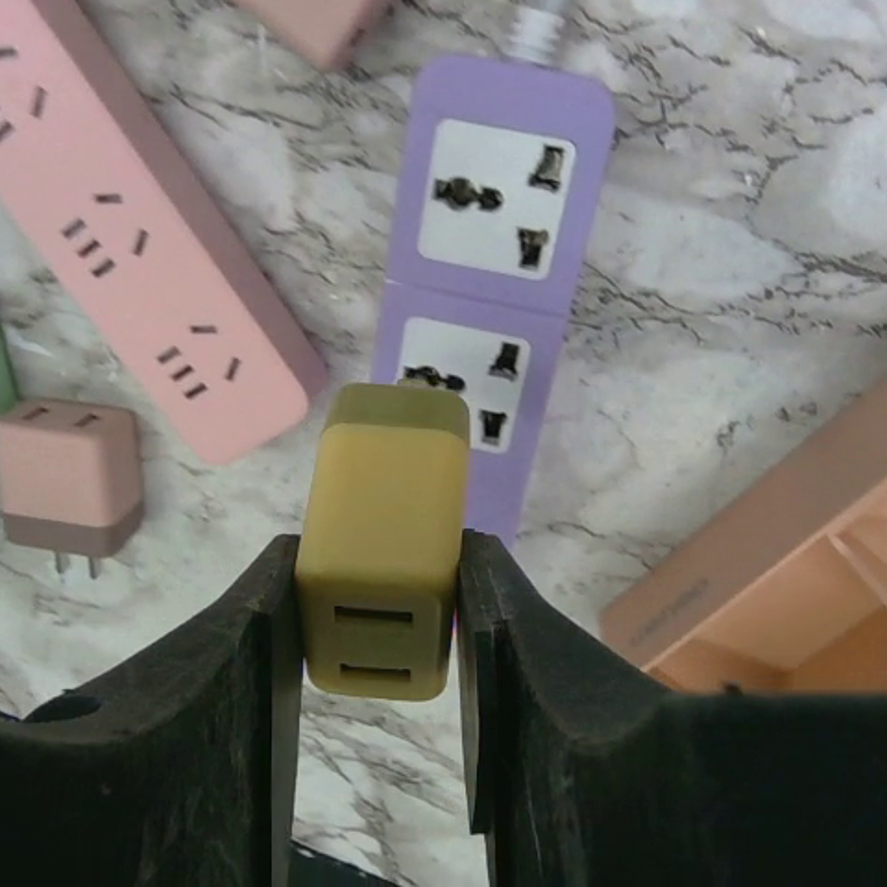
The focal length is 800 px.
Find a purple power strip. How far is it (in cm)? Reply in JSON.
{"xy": [529, 100], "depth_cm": 18.5}
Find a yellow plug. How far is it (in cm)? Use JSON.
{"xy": [387, 494], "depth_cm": 13.2}
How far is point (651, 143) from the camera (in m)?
0.212
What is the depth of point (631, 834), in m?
0.040
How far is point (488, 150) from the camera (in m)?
0.191
